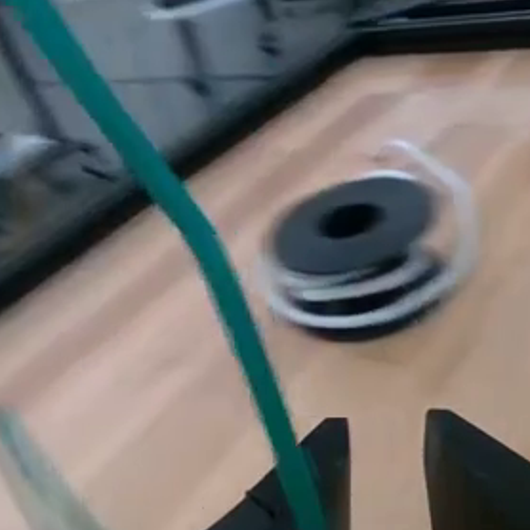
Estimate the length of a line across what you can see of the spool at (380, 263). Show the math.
True size ~ 6.7 cm
Opposite edges: (330, 189), (419, 320)
Size in pixels = sqrt((419 - 330)**2 + (320 - 189)**2) = 158 px
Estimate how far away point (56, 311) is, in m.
0.31
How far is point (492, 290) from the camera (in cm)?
24.2
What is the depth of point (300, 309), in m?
0.25
